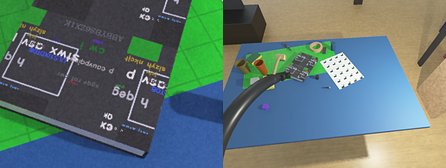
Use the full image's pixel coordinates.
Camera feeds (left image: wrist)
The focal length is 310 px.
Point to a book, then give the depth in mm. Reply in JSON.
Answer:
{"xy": [99, 42], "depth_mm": 314}

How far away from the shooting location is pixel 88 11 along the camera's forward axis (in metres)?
0.33

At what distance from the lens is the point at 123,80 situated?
29.7 centimetres

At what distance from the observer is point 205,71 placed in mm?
340

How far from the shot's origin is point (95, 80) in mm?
295

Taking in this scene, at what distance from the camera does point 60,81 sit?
29.3 cm

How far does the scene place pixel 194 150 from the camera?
0.30 meters
